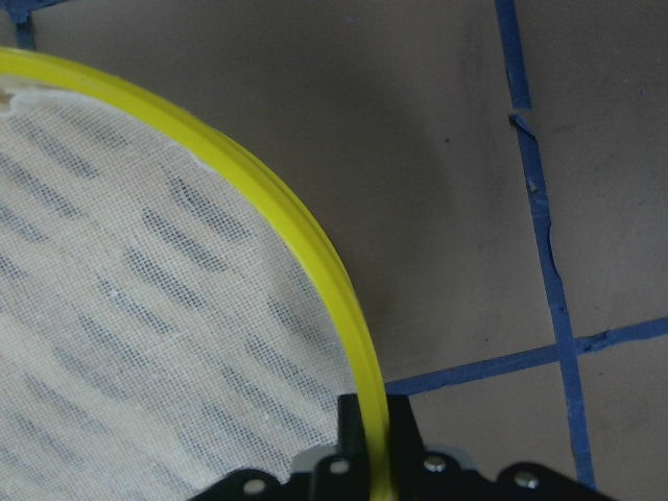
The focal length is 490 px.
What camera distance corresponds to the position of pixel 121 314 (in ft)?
0.57

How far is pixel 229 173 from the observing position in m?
0.13

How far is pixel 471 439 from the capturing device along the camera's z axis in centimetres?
27.1

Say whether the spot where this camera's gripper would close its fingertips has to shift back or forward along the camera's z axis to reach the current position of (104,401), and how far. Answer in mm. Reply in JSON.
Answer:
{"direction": "forward", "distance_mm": 20}

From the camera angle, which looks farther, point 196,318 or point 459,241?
point 459,241

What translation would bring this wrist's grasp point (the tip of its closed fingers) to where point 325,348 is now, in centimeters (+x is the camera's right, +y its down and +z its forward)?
(-1.6, -2.4, 0.7)

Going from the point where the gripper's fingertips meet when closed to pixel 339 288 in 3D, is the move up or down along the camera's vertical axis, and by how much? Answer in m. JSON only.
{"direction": "up", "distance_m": 0.047}

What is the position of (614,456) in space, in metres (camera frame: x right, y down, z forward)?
(0.159, 0.118, 0.276)

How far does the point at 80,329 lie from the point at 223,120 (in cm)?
12.5

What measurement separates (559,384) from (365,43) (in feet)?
0.70

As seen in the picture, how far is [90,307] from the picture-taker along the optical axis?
0.17m

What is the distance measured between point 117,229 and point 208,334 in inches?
1.91

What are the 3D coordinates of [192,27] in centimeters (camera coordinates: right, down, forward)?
(-7.2, -11.2, 24.4)

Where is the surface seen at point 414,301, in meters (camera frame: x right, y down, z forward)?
(0.042, 0.027, 0.262)

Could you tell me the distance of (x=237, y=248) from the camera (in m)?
0.17

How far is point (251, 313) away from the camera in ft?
0.57

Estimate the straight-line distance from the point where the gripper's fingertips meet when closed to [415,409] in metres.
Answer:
0.12

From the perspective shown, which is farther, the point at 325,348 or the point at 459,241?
the point at 459,241

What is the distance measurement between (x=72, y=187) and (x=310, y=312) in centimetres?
9.2

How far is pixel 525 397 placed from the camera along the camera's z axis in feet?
0.89

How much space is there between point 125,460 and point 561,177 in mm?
244

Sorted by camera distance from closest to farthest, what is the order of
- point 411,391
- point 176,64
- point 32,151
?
point 32,151
point 176,64
point 411,391

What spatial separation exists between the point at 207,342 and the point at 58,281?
5.7 cm

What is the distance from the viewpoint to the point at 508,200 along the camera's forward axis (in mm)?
259

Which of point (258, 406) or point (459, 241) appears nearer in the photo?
point (258, 406)

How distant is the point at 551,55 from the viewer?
25.3 cm

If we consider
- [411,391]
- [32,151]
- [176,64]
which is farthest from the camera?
[411,391]
